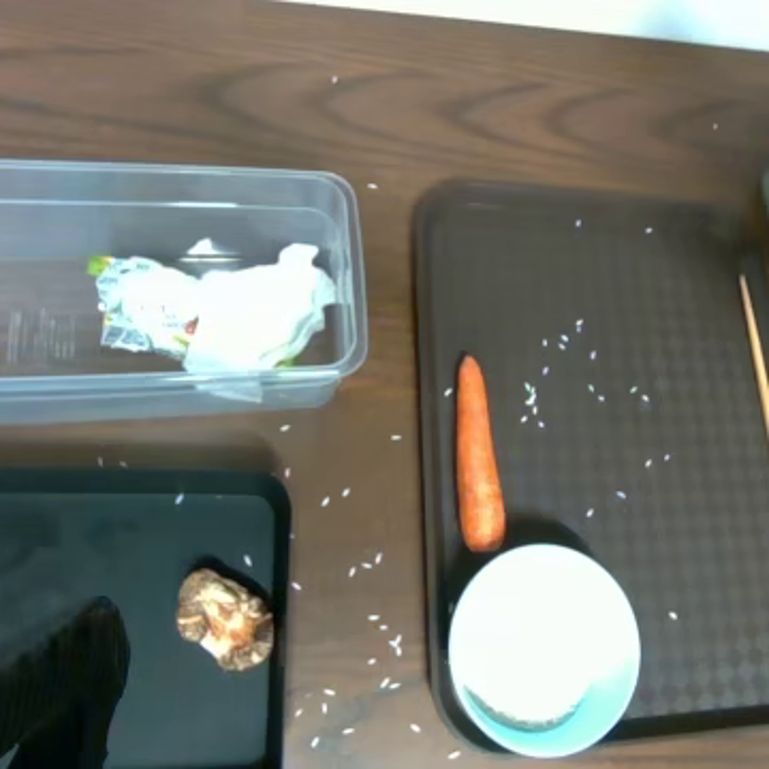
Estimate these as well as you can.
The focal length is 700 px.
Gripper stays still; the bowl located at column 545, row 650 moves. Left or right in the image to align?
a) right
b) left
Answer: b) left
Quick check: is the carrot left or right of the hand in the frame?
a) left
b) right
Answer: b) right
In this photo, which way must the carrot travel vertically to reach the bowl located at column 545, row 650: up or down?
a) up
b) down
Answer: b) down
